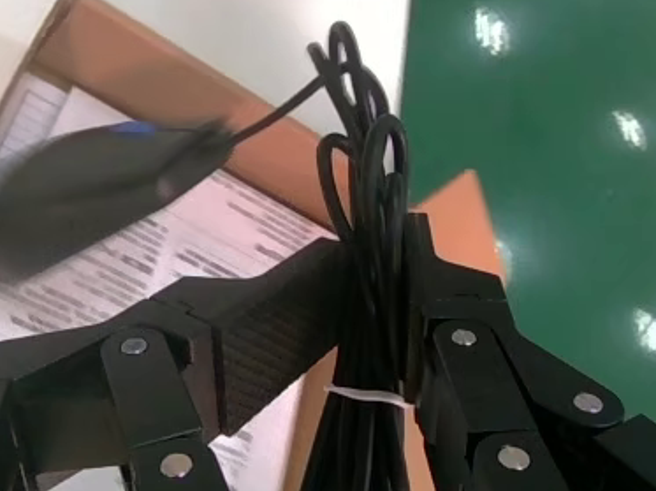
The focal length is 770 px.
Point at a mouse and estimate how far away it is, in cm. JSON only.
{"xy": [106, 173], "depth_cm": 26.5}
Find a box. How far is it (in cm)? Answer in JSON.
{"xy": [97, 53], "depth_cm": 27.2}
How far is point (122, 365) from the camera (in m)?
0.106
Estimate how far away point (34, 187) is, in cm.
25.7
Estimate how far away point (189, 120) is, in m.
0.296
